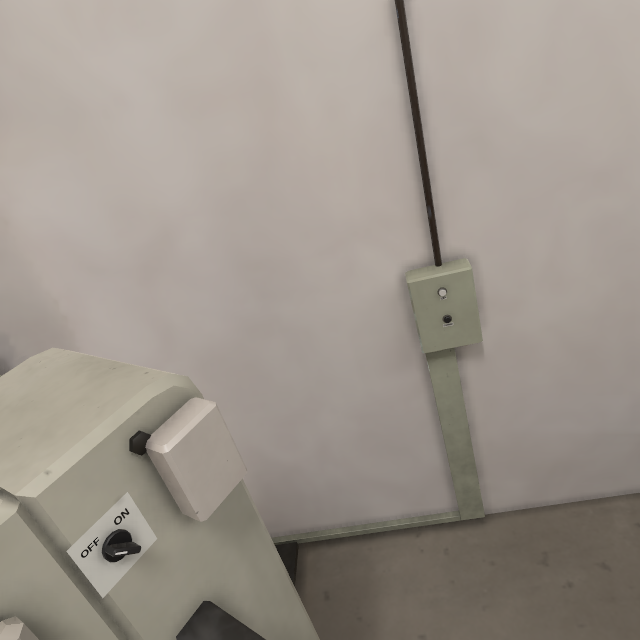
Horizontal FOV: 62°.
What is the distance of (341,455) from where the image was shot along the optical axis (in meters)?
2.136

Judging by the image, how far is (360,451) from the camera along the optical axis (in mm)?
2121

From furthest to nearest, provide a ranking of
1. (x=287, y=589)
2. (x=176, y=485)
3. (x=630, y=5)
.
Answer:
(x=630, y=5) → (x=287, y=589) → (x=176, y=485)

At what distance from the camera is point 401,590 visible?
6.827 feet

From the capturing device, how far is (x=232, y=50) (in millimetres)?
1421

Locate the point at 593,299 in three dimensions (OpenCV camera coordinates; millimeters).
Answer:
(889, -67, 1738)

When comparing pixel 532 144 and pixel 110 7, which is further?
pixel 532 144

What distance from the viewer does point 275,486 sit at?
2.243 meters

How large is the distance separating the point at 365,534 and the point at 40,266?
1687 millimetres

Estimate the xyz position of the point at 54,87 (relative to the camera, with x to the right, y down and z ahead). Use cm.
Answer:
(-73.9, -64.8, 148.9)

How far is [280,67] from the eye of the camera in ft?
4.713

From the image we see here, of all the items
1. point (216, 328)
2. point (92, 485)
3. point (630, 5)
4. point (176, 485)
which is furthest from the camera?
point (216, 328)

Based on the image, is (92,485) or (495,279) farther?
(495,279)

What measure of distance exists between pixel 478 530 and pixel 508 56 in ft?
5.798

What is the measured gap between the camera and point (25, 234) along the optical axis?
1718 mm

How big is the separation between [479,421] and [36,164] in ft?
5.678

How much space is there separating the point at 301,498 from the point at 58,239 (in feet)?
4.548

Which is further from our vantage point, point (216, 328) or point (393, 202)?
point (216, 328)

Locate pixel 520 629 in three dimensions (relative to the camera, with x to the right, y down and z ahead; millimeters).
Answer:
(692, 1068, 1844)

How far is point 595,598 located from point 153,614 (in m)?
1.740

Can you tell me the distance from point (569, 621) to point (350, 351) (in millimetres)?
1182

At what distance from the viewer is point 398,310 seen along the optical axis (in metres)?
1.793

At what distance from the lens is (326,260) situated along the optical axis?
1714 mm
